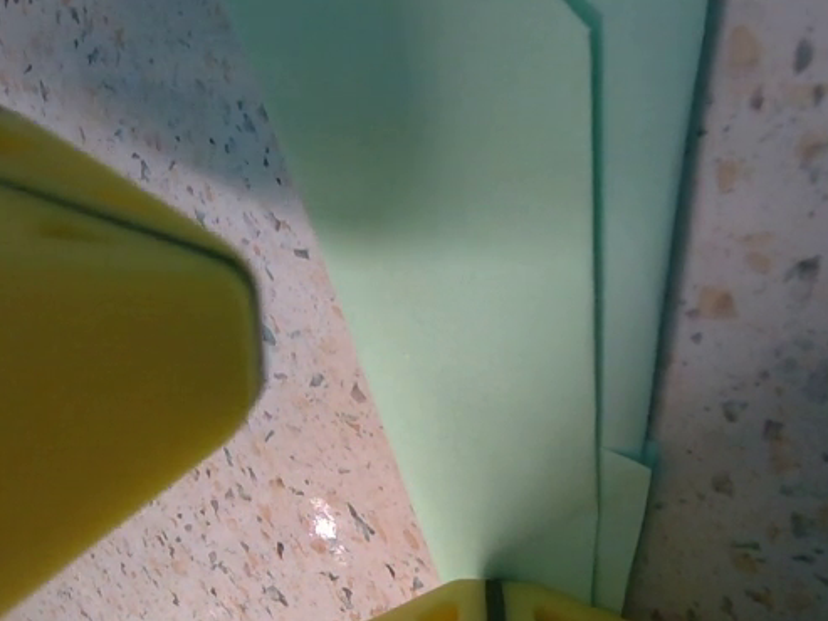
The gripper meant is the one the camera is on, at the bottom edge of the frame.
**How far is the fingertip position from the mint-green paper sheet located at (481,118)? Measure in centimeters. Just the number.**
7

